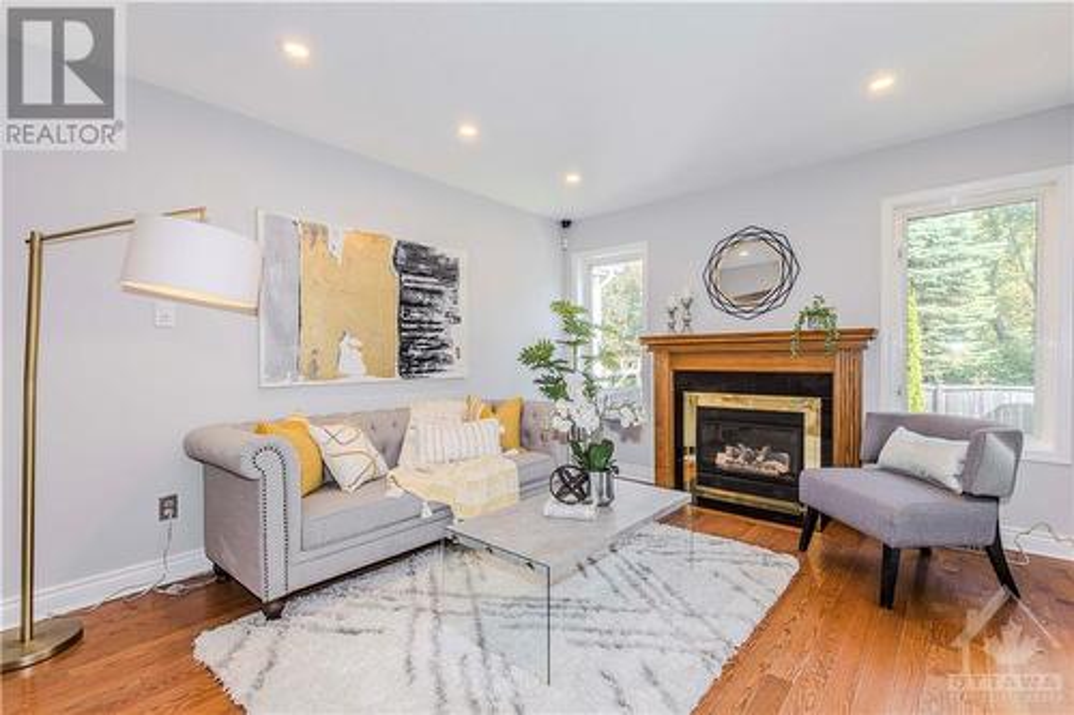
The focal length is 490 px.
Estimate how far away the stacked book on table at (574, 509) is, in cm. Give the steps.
Endpoints: (543, 505), (596, 516)
True size ≈ 24.4 cm
Size in pixels = sqrt((596 - 543)^2 + (516 - 505)^2) = 54 px
Distance = focal length * true size / size in pixels = 490 * 24.4 / 54 = 221.4 cm
